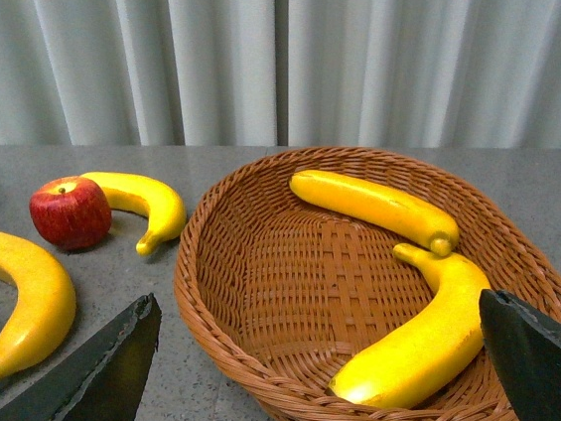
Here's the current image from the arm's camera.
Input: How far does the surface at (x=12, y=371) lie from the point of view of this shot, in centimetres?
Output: 25.5
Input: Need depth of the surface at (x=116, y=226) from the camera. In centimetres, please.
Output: 43.2
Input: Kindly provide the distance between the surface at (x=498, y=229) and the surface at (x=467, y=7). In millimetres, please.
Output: 383
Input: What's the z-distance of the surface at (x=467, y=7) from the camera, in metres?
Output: 0.547
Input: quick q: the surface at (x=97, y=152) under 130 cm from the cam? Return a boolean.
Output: true
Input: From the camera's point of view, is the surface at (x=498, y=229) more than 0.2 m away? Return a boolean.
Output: true
